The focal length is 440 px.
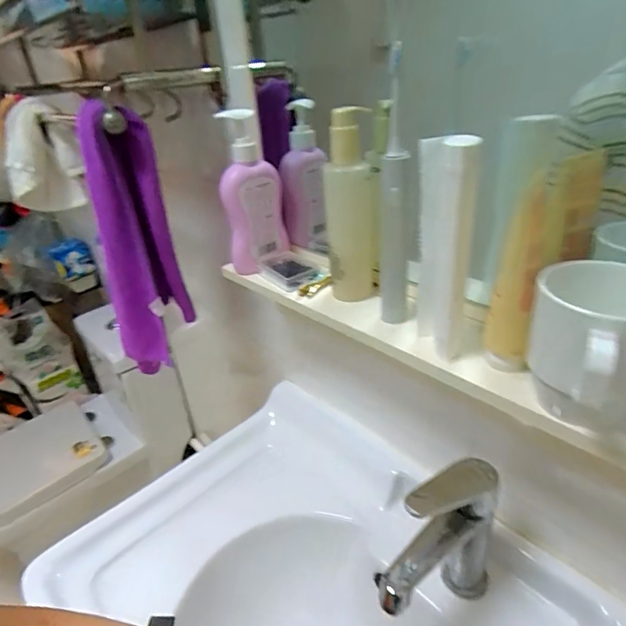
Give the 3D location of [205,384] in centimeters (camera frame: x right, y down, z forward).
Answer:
(-36.2, 24.0, 146.9)

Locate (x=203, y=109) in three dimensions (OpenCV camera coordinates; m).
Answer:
(-0.200, -0.373, 0.802)

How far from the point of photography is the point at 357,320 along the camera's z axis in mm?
469

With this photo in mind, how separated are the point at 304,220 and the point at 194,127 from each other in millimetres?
385

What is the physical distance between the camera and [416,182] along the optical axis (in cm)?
37.0

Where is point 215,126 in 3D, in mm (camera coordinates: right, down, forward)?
(-186, -354, 831)

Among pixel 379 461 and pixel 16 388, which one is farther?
pixel 16 388

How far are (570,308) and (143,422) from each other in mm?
1564

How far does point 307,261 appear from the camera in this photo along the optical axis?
0.586 meters

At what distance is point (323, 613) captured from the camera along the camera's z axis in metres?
0.573

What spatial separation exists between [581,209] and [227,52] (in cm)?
51.1

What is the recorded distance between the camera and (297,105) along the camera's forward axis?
58.5cm

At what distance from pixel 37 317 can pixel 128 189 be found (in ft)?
5.234

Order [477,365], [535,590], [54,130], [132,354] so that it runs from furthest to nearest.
[54,130] > [132,354] > [535,590] > [477,365]

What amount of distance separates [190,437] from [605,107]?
145.6 centimetres

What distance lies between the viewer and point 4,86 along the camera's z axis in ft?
5.985

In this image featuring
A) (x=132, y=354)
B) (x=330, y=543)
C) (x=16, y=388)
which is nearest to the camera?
(x=330, y=543)

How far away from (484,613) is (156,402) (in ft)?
4.257

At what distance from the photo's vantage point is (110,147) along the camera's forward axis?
565mm

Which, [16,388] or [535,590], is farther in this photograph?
[16,388]

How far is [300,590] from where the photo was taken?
0.596m

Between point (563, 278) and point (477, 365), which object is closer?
point (563, 278)

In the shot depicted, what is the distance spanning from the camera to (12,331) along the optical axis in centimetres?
191.2
